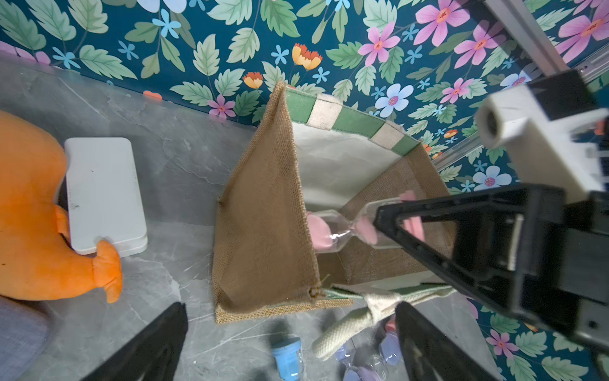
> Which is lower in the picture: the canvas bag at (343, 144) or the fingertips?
The fingertips
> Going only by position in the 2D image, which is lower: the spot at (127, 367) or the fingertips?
The spot at (127, 367)
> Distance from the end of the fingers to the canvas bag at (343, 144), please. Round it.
About 25 cm
